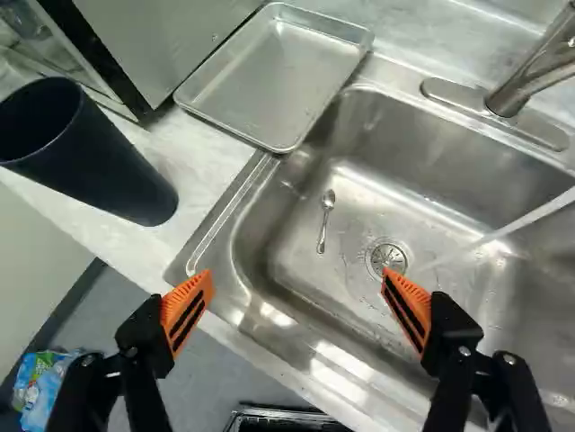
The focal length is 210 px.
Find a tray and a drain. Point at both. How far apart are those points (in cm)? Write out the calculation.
Tray: pixel (264, 87), depth ≈ 37.6 cm
Drain: pixel (386, 254), depth ≈ 48.9 cm
Difference across the image ≈ 40.8 cm
Depth difference = 48.9 − 37.6 = 11.3 cm
Straight-line distance = √(difference across the image² + depth difference²) = √(40.8² + 11.3²) = 42.3 cm
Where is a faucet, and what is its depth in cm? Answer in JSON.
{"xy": [514, 94], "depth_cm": 30.0}
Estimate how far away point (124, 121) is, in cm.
35.5
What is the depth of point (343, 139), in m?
0.466
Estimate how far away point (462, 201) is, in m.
0.454
